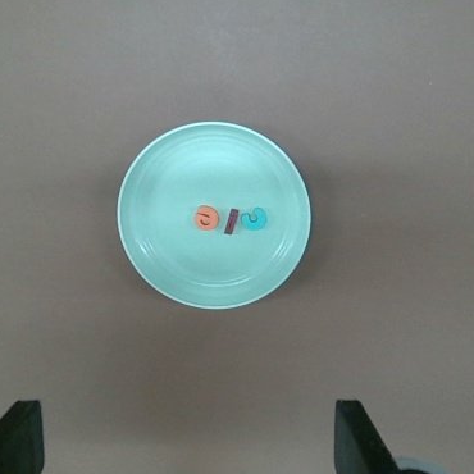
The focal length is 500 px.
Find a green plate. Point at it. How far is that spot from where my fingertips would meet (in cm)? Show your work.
Where the fingertips would meet: pixel (190, 411), depth ≈ 16.4 cm
Green plate: pixel (222, 165), depth ≈ 51.2 cm
Forward = object depth − fingertip depth = 51.2 − 16.4 = 34.8 cm
Right of the fingertips ≈ 1.1 cm
Down from the fingertips ≈ -12.1 cm
Distance = √(forward² + right² + down²) = √(34.8² + 1.1² + (-12.1)²) = 36.9 cm
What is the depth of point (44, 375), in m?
0.588
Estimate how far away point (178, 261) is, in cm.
53.7
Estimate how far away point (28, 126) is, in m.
0.514
